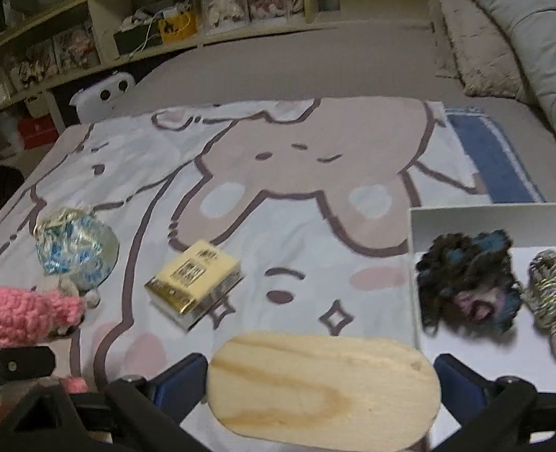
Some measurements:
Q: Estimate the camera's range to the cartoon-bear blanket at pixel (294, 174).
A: 46 cm
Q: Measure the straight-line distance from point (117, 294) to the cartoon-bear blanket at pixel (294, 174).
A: 25 cm
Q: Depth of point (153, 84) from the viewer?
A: 88 cm
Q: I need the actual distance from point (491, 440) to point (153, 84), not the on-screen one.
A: 98 cm
